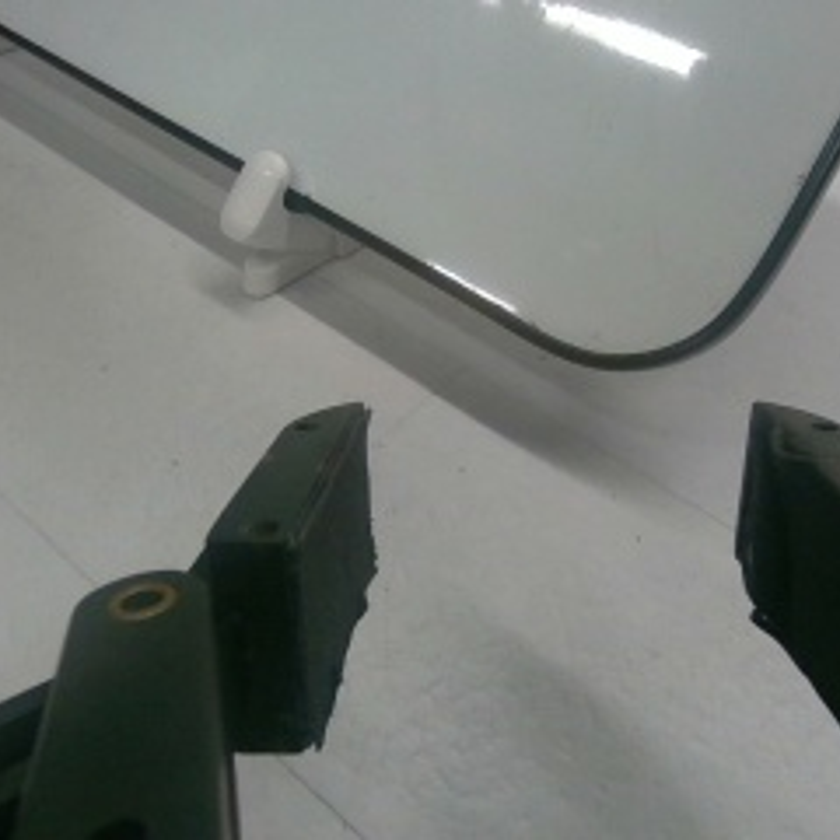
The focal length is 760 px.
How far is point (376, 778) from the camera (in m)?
0.124
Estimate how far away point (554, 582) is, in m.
0.151
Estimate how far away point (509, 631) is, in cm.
14.4
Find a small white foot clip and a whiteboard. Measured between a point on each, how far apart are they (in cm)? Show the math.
Small white foot clip: at (292, 243), depth ≈ 19.0 cm
Whiteboard: at (586, 148), depth ≈ 15.4 cm
Difference across the image ≈ 7.0 cm
Depth difference = 19.0 - 15.4 = 3.6 cm
Straight-line distance = √(difference across the image² + depth difference²) = √(7.0² + 3.6²) = 7.9 cm
